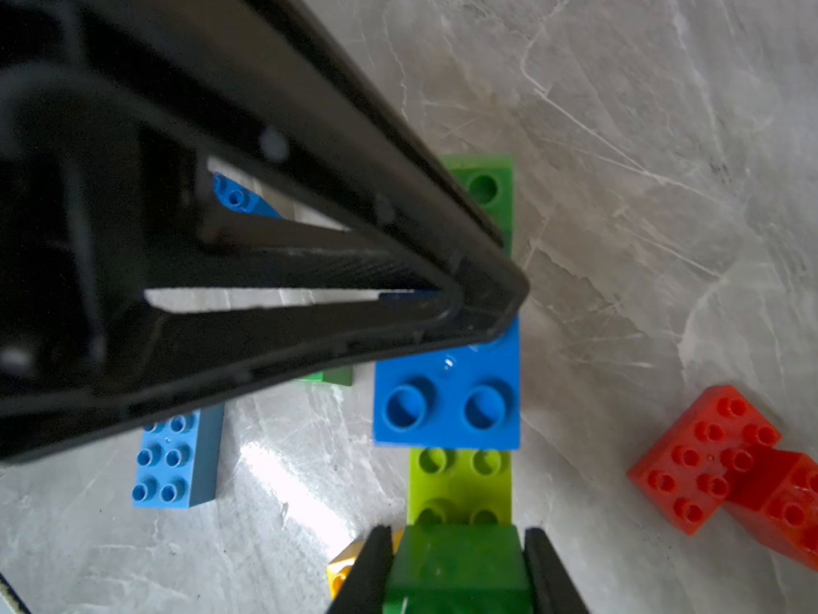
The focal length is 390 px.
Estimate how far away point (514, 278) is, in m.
0.068
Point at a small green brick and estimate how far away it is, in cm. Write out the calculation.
Position in the image: (458, 485)
Endpoints: (408, 486), (511, 486)
Span in the image = 511 - 408 = 103 px
Actual span ≈ 2.8 cm
Depth = focal length × actual span / span in the image = 390 × 2.8 / 103 = 10.6 cm
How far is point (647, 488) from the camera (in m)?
0.183
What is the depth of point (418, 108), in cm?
25.1
